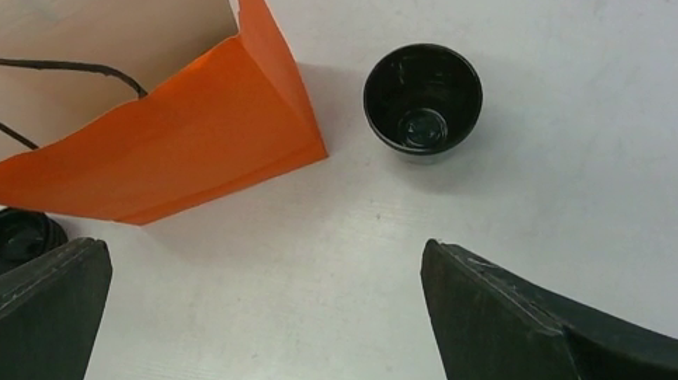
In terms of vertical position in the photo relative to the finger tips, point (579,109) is further up.
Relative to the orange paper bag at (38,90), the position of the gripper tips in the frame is lower.
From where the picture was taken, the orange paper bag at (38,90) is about 17.5 in away.
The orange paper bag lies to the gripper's left.
